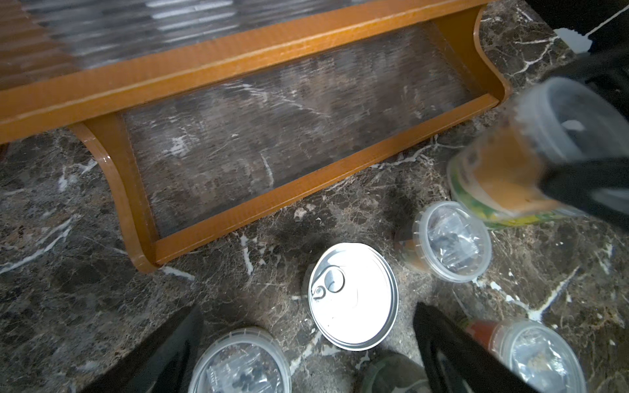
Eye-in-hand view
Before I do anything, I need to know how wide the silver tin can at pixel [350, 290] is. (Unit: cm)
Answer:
7cm
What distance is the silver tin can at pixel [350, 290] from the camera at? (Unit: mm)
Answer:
180mm
